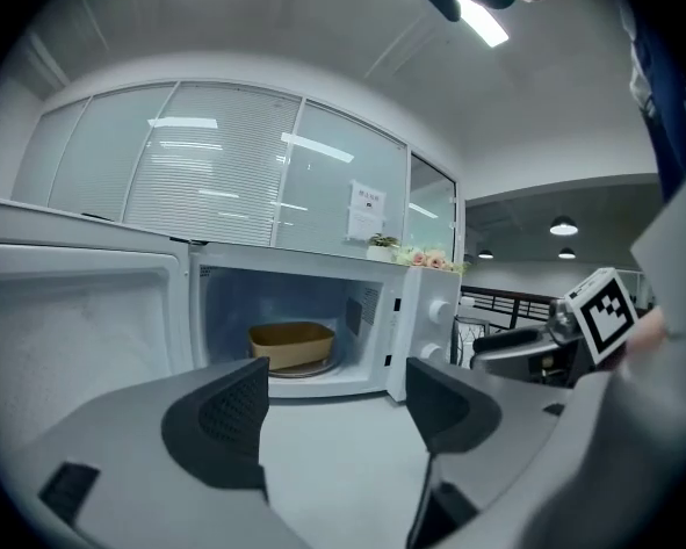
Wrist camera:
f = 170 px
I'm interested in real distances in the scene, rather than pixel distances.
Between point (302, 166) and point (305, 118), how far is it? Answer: 46 centimetres
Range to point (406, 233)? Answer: 157 centimetres
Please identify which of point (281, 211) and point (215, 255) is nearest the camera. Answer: point (215, 255)
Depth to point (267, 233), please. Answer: 107 centimetres
